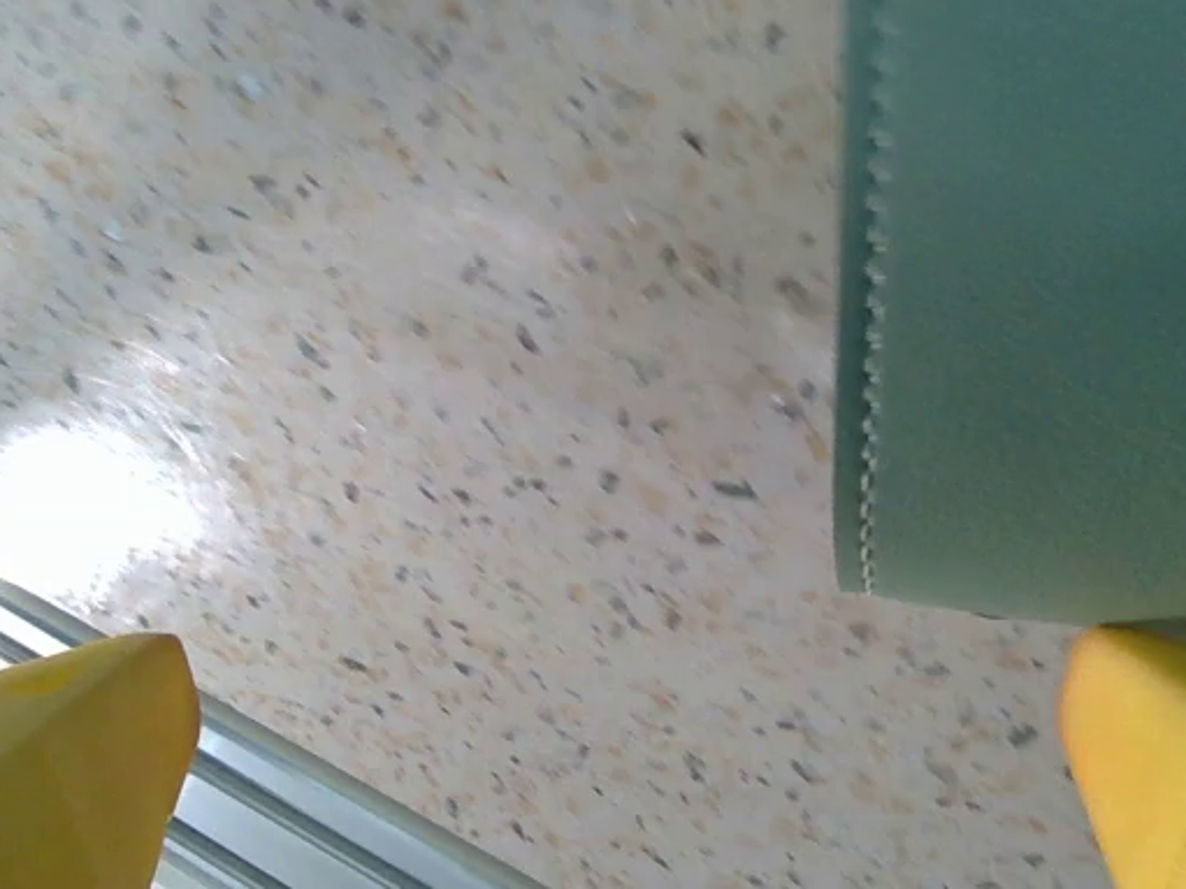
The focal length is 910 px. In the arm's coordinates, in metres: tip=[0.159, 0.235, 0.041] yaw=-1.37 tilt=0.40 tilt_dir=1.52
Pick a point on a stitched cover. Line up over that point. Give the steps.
Stitched cover: pixel (1096, 275)
Where the gripper would land: (717, 518)
Offset right in the image ≈ 0.038 m
Offset up in the image ≈ 0.042 m
Image right, in the arm's axes = (cos(yaw), sin(yaw)) = (cos(-1.37), sin(-1.37)) = (0.199, -0.980)
Image up, in the arm's axes = (-sin(yaw), cos(yaw)) = (0.980, 0.199)
Move = offset right × image right + offset up × image up = 0.038 × (0.199, -0.980) + 0.042 × (0.980, 0.199) = (0.049, -0.029) m
Target = tip + move = (0.159, 0.235) + (0.049, -0.029) = (0.208, 0.206) m
Length of the move = √(0.049² + (-0.029)²) = 0.057 m
Lined up already (within 0.02 m)? 0.057 ≥ 0.02, so no
